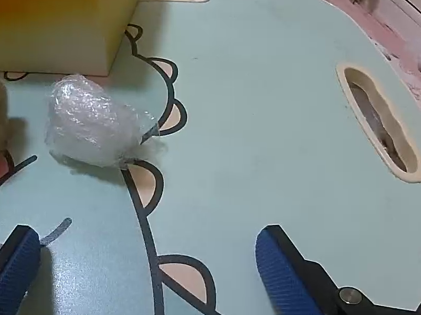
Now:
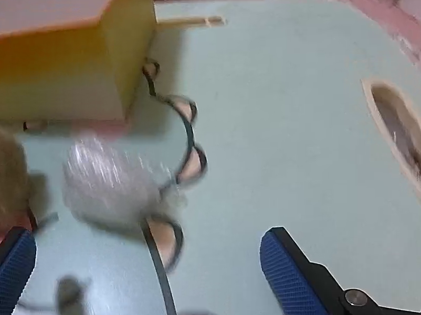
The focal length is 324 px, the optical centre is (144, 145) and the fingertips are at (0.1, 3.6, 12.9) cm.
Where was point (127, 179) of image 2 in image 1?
[117, 117]
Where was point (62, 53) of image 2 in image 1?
[53, 1]
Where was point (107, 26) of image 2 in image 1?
out of view
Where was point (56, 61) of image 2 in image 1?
[45, 7]
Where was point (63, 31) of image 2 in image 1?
out of view
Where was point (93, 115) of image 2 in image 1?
[75, 68]
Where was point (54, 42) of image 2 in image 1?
out of view
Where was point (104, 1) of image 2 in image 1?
out of view
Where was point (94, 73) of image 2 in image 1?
[82, 23]
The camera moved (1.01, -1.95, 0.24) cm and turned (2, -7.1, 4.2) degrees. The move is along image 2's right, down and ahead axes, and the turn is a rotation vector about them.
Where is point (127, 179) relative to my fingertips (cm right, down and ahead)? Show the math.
Same point in image 1: (117, 117)
Lens distortion: small
Without the rotation = (117, 117) rotated by (-2, 7.1, -4.2) degrees = (156, 129)
Shift in y = 129 − 179 = -50 px
Pixels from centre = 129 − 145 = -16 px
Depth = (focal length × move down − pixels from centre × move ahead) / shift = (324 × (-1.95) − (-16) × 0.24) / (-50) = (-631.8 − (-3.84)) / (-50) = -627.96 / (-50) = 12.6 cm
Right of the camera = (x − centre x) × depth / focal length = (127 − 144) × 12.6 / 324 = -0.7 cm
Down from the camera = (y − centre y) × depth / focal length = (179 − 145) × 12.6 / 324 = 1.3 cm
Offset = (right, down, depth) − fingertips = (-0.7, 1.3, 12.6) − (0.1, 3.6, 12.9) = (-0.8, -2.3, -0.3) cm
If I closed now, would that point be between the fingertips? no
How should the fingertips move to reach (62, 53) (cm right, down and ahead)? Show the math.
Same point in image 1: (53, 1)
Lens distortion: too large to triangulate
Estimated depth ≈ 15.2 cm
Right of the camera ≈ -4.1 cm
Down from the camera ≈ -4.6 cm
Offset = (right, down, depth) − fingertips = (-4.1, -4.6, 15.2) − (0.1, 3.6, 12.9) = (-4.2, -8.2, 2.3) cm
If I closed now, would that point be between the fingertips? no
